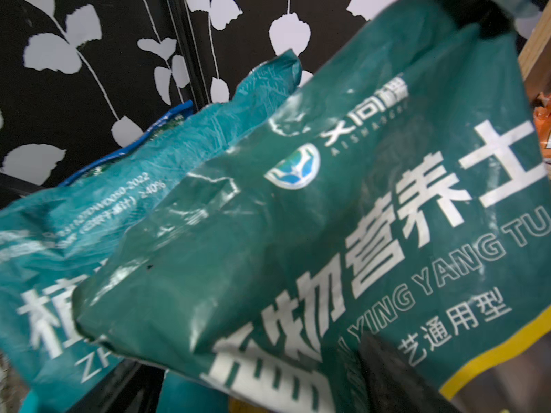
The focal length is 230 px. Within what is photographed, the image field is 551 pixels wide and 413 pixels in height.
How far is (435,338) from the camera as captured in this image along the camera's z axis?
0.088 metres

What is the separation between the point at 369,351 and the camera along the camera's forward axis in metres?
0.084

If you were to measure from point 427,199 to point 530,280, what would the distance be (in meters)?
0.042

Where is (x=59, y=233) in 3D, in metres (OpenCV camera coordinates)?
(-0.096, 0.011, 0.095)

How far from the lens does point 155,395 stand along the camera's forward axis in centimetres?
8.2

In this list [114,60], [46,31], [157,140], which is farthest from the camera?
[114,60]

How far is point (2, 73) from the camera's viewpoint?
36.1 centimetres

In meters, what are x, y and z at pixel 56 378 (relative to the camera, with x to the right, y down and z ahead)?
(-0.084, 0.061, 0.081)

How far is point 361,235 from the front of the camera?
88mm

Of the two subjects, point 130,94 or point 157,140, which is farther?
point 130,94

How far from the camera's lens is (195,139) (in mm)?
120

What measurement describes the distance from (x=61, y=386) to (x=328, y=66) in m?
0.153

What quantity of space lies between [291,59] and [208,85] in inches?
25.31

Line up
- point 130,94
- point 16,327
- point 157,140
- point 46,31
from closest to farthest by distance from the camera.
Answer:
1. point 16,327
2. point 157,140
3. point 46,31
4. point 130,94

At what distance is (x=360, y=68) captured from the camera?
0.087m

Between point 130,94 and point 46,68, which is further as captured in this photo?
point 130,94

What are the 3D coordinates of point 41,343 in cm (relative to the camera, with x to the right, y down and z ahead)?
(-9.1, 5.0, 8.2)

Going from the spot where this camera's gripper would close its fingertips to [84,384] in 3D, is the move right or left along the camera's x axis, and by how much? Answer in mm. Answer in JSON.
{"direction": "left", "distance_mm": 68}

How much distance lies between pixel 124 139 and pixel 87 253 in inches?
23.06

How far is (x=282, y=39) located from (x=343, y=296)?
59.3 cm

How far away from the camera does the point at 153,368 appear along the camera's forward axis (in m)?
0.080

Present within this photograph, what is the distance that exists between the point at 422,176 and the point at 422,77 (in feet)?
0.108

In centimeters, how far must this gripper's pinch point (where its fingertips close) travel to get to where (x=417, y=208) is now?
8.0

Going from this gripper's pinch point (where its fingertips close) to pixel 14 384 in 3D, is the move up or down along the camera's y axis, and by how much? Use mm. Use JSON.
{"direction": "down", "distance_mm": 155}

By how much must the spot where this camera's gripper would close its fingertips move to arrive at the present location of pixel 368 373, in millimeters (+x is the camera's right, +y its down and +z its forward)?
(40, 4, -8)

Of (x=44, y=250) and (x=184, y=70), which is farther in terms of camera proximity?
(x=184, y=70)

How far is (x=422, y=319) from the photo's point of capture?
0.089m
